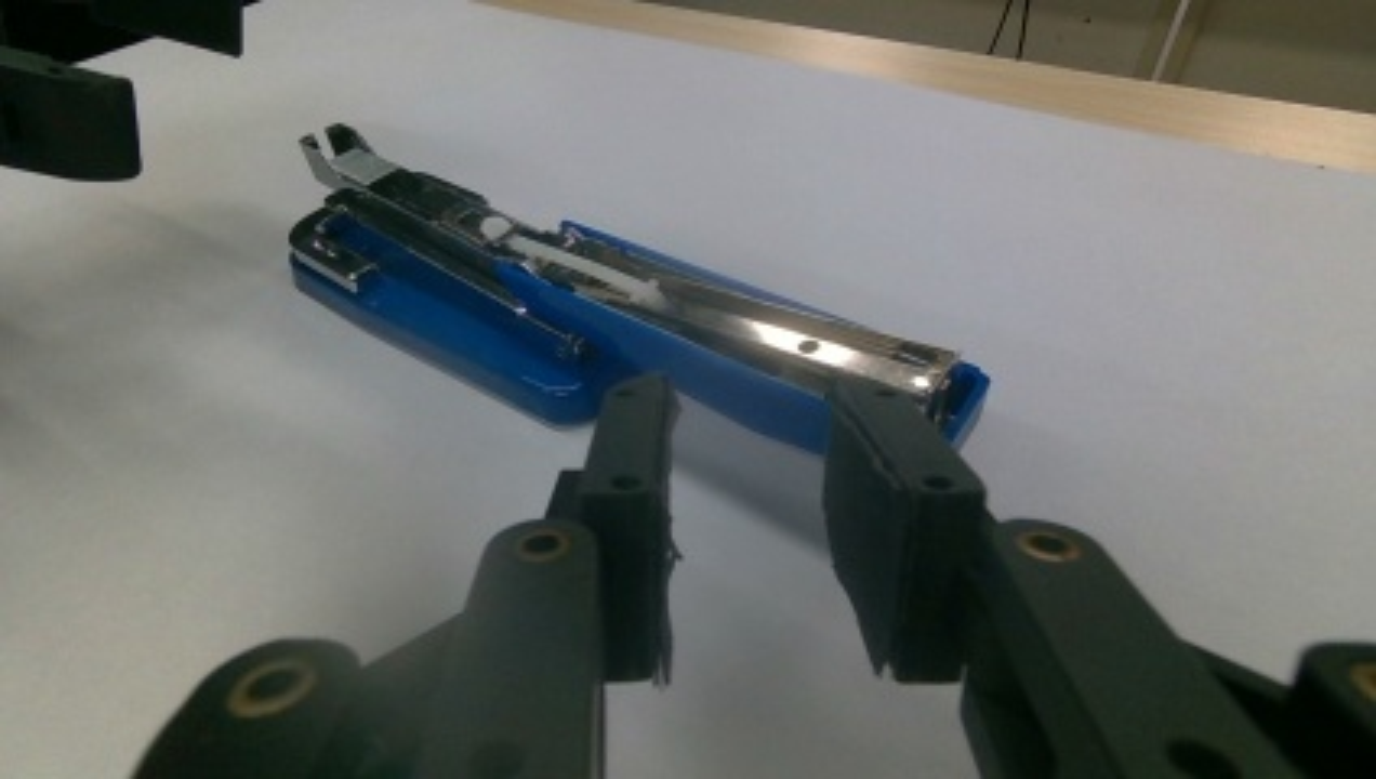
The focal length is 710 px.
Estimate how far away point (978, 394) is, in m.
0.11
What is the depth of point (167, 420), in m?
0.19
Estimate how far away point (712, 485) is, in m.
0.16
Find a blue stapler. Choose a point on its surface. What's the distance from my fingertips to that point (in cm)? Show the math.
Where the fingertips would meet: at (742, 429), depth ≈ 11.2 cm
Blue stapler: at (556, 313), depth ≈ 17.0 cm
Ahead = object depth - fingertip depth = 17.0 - 11.2 = 5.8 cm
Right of the fingertips ≈ -4.0 cm
Down from the fingertips ≈ -2.5 cm
Straight-line distance = √(ahead² + right² + down²) = √(5.8² + (-4.0)² + (-2.5)²) = 7.5 cm
